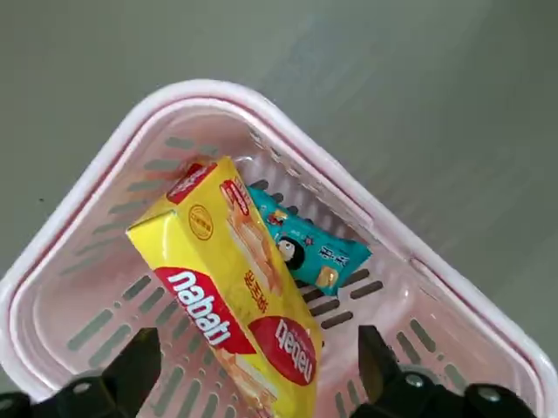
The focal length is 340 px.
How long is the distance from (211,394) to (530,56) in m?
0.39

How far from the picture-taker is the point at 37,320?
0.19 meters

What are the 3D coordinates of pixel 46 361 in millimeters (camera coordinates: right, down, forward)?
(-130, 84, 187)

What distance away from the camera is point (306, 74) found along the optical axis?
29.8cm

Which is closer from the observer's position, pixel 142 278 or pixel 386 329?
pixel 142 278

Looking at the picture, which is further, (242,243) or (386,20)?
(386,20)

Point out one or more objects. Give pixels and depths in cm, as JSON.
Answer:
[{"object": "long yellow pack", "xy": [240, 296], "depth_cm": 22.0}, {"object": "small teal packet", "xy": [305, 247], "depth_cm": 28.4}]

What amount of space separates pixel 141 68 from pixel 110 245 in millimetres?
167

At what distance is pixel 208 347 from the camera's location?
0.29 meters

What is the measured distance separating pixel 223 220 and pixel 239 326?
68 millimetres

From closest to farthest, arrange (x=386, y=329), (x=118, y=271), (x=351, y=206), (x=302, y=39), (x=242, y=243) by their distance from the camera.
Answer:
(x=351, y=206) < (x=242, y=243) < (x=118, y=271) < (x=302, y=39) < (x=386, y=329)

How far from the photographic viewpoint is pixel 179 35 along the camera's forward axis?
295 millimetres

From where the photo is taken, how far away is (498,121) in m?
0.30

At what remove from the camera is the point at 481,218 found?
0.32 metres

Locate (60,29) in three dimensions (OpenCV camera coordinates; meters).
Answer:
(-0.194, -0.161, 0.296)

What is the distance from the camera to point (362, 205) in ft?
0.53

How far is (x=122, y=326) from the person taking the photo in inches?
9.59

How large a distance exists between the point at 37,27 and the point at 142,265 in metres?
0.23
